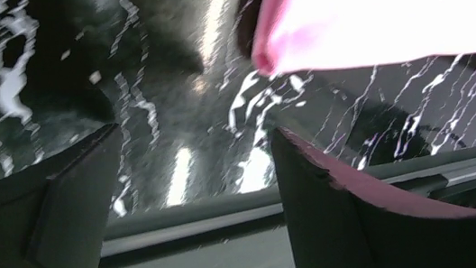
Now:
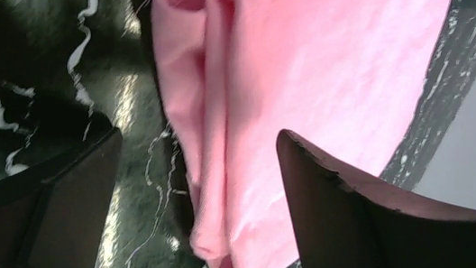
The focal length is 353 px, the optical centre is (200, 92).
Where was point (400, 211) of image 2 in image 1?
on the gripper
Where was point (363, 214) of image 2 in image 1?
on the gripper
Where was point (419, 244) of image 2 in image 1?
on the gripper
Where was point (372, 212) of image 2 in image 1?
on the gripper
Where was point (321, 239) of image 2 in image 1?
on the gripper
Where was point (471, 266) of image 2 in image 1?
on the gripper
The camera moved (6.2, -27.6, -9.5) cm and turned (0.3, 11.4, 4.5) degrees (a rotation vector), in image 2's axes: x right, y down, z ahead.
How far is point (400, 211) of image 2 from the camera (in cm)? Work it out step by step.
In image 1: it moves with the camera, so can't triangulate
Depth ≈ 6.2 cm
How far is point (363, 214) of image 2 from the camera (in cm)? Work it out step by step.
In image 1: it moves with the camera, so can't triangulate
Depth ≈ 7.2 cm
